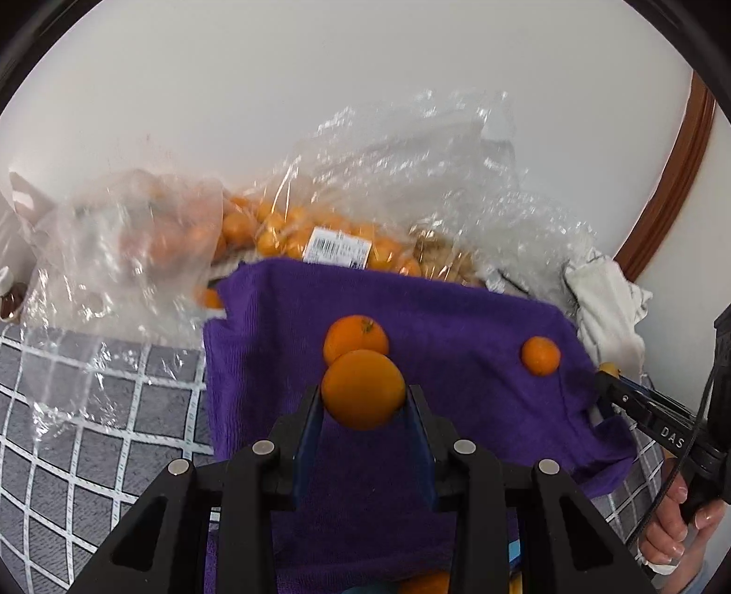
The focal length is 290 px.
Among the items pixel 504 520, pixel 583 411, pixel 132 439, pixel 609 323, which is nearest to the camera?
pixel 504 520

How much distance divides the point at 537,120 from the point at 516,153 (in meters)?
0.06

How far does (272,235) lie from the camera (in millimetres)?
261

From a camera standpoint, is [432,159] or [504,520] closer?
[504,520]

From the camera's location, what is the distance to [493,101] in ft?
0.86

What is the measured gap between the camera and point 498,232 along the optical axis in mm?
325

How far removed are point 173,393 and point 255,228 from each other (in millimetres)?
178

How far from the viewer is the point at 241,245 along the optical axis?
26.4 cm

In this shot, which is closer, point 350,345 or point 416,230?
point 350,345

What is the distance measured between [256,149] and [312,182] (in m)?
0.08

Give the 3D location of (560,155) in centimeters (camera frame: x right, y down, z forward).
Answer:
(28.5, -21.5, 31.3)

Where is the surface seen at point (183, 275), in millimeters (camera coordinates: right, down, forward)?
(-131, -18, 178)

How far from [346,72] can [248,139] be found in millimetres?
125

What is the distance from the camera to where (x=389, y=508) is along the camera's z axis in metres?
0.13

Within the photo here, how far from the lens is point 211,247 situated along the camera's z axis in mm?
202

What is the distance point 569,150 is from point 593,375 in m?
0.32

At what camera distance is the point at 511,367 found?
23.9cm

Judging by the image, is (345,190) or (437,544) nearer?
(437,544)

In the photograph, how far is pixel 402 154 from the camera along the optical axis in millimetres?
282

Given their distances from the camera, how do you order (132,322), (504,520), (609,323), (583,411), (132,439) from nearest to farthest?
(504,520) < (132,439) < (132,322) < (583,411) < (609,323)

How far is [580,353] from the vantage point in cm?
24.8

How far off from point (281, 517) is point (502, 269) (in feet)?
1.03

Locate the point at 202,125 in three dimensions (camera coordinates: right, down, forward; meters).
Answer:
(-0.174, -0.190, 0.234)
